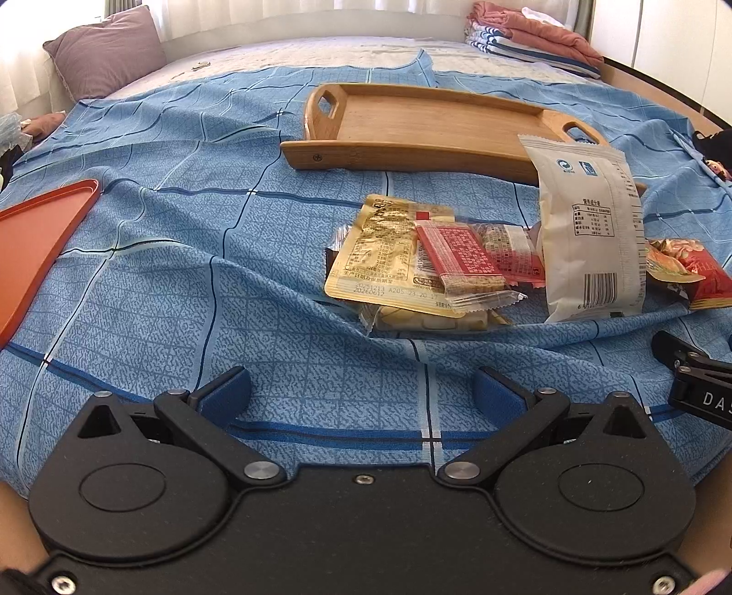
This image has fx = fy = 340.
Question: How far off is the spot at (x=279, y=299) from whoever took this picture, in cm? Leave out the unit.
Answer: 16.3

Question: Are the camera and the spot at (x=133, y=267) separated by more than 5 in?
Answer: Yes

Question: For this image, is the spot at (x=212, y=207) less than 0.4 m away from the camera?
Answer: Yes

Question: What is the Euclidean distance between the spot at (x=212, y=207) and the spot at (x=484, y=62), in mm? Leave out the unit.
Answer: 1030

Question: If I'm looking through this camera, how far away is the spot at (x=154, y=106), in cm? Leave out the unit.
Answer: 41.2

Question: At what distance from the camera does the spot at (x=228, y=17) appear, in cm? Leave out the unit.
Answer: 111.8

